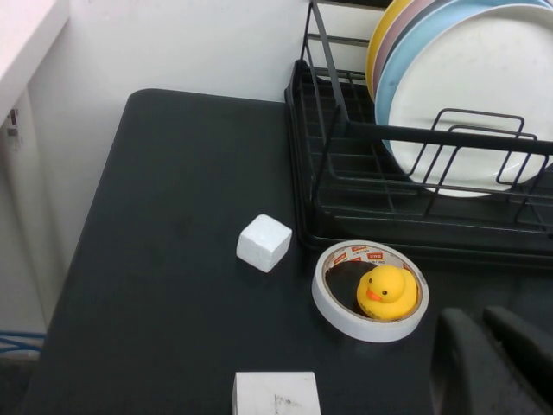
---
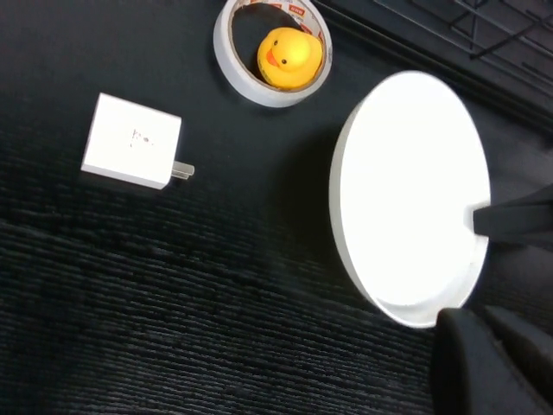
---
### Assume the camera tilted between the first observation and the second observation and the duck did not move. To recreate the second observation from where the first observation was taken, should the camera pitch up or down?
Down

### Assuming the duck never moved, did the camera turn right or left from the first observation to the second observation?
Right

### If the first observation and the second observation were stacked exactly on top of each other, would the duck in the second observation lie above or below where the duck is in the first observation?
Above

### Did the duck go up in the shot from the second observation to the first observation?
No

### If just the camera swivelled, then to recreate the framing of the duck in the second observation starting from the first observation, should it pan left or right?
Right

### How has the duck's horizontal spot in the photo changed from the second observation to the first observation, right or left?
Right

